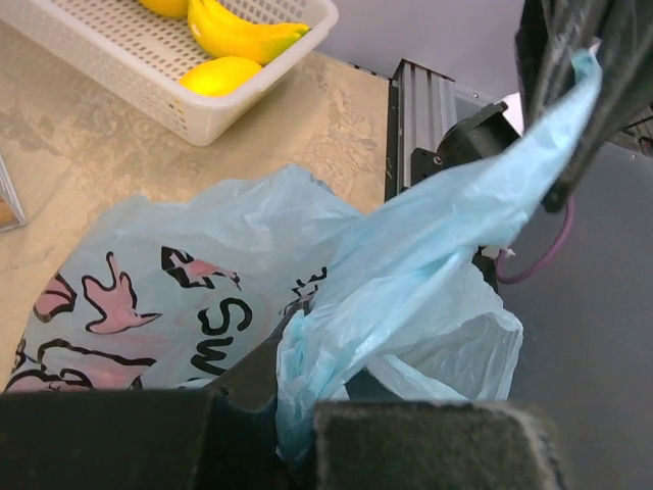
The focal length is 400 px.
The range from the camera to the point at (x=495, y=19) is 0.582 meters.
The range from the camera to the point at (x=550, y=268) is 0.521 meters.
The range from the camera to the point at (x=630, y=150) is 0.755 meters.
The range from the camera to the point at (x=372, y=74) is 0.641 meters.
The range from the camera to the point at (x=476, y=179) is 0.091 meters.
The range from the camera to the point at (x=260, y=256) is 0.199 meters.
